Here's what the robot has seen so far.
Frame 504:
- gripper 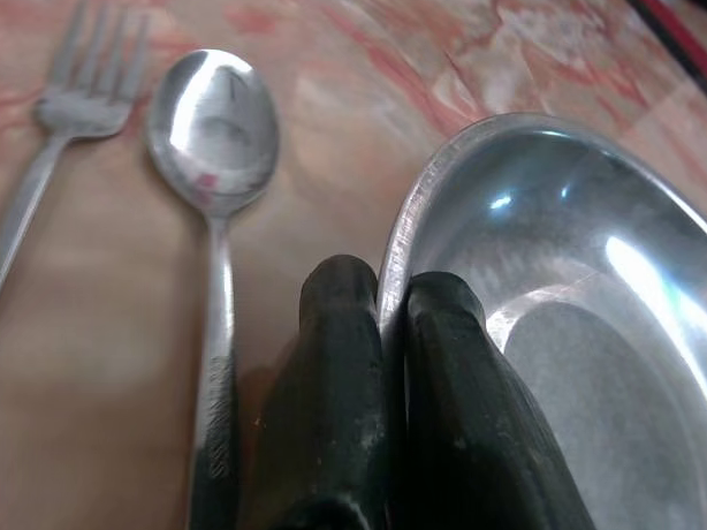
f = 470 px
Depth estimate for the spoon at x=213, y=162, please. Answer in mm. 136mm
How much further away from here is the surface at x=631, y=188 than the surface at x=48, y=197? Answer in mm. 50mm
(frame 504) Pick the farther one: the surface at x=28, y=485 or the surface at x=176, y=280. The surface at x=176, y=280
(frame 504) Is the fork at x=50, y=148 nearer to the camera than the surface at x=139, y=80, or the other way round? The fork at x=50, y=148
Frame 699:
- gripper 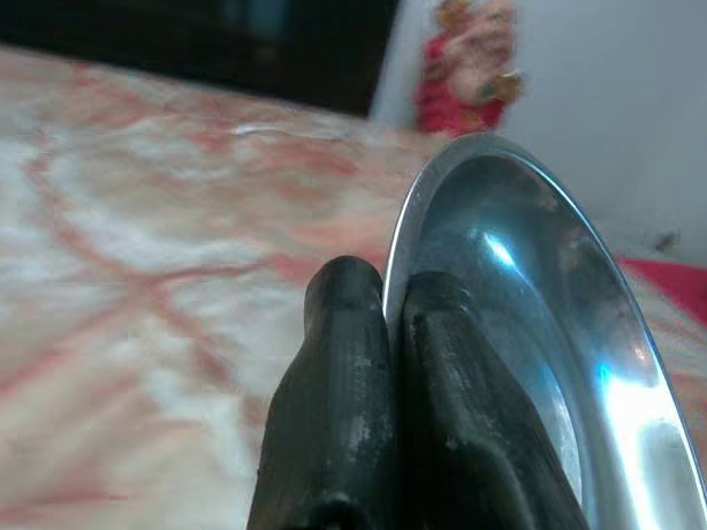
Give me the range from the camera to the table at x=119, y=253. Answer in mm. 331mm
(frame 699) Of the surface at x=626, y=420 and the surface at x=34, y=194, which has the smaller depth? The surface at x=626, y=420
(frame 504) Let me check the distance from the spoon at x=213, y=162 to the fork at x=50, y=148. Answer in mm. 42mm
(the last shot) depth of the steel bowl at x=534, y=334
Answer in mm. 186mm
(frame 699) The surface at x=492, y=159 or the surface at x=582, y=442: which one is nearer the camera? The surface at x=492, y=159
